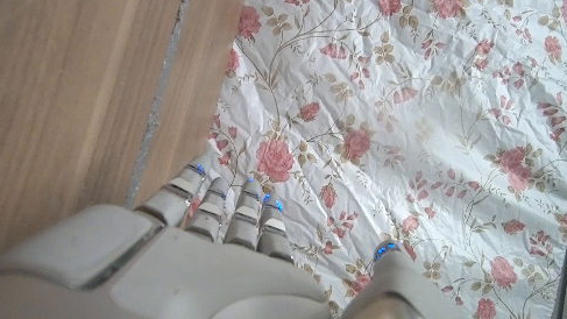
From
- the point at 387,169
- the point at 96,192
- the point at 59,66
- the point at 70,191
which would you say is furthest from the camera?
the point at 387,169

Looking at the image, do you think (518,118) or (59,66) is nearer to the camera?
(59,66)

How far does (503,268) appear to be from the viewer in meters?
0.57

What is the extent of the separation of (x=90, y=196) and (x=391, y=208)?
53.6 centimetres

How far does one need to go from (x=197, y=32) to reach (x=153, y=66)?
11.7 centimetres

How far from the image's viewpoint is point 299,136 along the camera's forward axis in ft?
1.85

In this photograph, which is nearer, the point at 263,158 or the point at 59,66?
the point at 59,66

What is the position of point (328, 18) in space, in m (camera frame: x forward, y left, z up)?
(0.574, -0.094, 0.272)

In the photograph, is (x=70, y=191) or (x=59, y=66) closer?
(x=59, y=66)

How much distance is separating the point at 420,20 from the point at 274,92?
343 mm

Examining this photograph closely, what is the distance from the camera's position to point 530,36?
0.61 m

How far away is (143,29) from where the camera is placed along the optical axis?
0.709 ft

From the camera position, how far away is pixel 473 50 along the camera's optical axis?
1.926ft

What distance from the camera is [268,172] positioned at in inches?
21.05

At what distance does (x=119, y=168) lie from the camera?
22.2cm

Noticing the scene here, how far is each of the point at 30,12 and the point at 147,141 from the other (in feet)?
0.50

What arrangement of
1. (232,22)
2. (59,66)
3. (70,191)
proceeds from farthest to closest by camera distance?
(232,22) → (70,191) → (59,66)

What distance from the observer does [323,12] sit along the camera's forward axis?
57.4 cm

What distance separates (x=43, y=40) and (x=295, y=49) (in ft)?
1.58

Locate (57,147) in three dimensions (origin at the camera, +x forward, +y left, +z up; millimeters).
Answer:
(150, 133, 6)

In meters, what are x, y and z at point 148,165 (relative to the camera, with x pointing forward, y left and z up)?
(0.279, 0.148, -0.007)

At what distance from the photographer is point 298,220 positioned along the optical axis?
532mm

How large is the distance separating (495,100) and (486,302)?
16.18 inches
